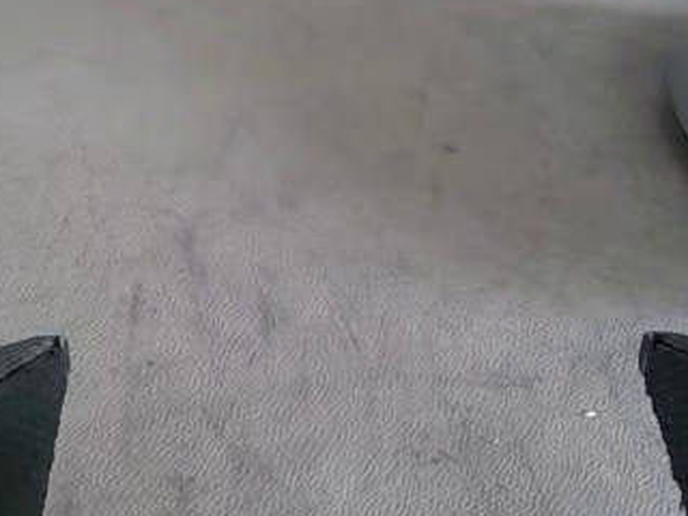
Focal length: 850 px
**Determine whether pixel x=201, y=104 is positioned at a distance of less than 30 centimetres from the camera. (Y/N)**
Y

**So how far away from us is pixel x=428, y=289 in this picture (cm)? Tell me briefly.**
18.8 centimetres or so.

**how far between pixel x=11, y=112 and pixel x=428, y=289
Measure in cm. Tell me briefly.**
About 11.0 centimetres, straight-line.

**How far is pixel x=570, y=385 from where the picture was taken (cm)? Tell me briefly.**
I'd say 17.7 centimetres.

